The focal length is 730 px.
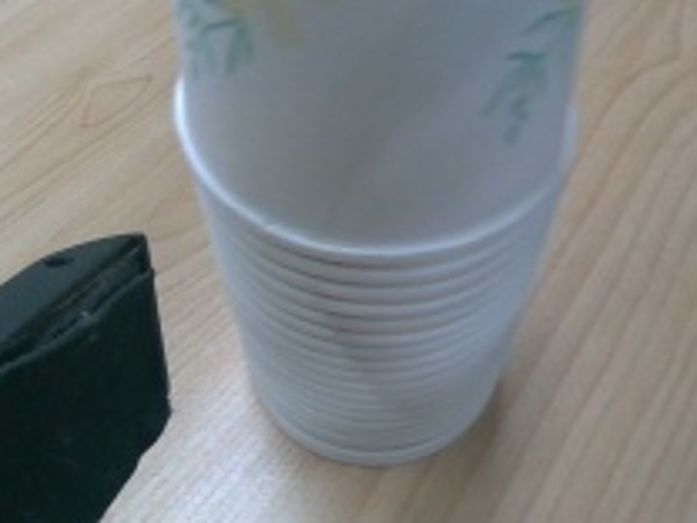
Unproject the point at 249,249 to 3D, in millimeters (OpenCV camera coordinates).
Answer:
(-16, -2, 130)

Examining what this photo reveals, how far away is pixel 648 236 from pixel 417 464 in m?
0.113

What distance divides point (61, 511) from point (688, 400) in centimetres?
18.1

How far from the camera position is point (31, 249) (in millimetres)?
239

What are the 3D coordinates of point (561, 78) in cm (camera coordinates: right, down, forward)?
(3.2, -2.8, 10.7)

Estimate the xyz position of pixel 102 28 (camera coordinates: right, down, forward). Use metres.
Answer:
(-0.092, -0.089, 0.297)

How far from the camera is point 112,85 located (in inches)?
10.99

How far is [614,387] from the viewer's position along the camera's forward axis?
0.676ft

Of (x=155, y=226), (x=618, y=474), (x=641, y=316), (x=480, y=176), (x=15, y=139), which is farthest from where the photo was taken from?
(x=15, y=139)

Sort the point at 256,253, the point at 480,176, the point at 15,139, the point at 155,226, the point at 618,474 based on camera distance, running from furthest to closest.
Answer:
the point at 15,139 → the point at 155,226 → the point at 618,474 → the point at 256,253 → the point at 480,176

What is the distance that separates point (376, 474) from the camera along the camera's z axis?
0.195m

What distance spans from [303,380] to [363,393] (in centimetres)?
1.4

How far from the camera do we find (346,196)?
11.0 cm

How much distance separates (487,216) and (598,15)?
228 millimetres

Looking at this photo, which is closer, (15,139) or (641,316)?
(641,316)

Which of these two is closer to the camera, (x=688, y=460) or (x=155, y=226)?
(x=688, y=460)

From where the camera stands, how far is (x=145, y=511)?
0.632 feet

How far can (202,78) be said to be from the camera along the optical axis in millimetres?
111

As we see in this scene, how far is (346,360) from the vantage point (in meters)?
0.145

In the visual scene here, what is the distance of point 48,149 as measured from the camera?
0.262 m

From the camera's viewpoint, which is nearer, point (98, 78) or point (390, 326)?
point (390, 326)

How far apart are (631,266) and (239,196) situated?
0.155 meters
